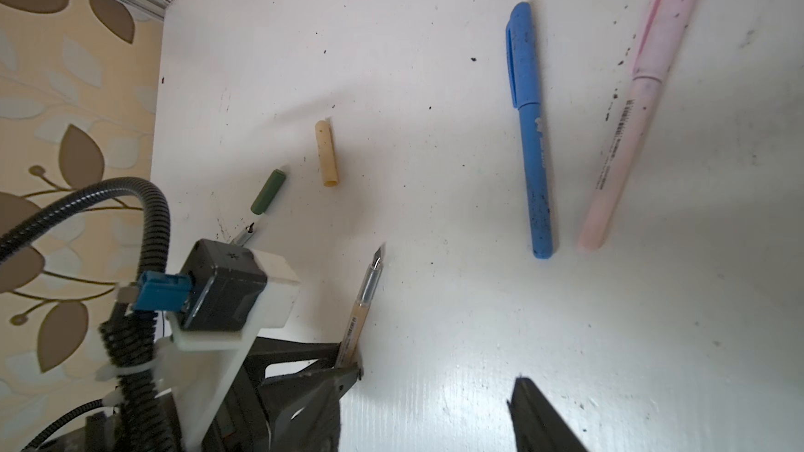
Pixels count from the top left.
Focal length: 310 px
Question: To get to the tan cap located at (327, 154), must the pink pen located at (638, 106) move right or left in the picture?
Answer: left

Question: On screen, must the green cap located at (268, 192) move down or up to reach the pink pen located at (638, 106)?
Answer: up

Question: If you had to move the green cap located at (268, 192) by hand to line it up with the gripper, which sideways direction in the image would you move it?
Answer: right

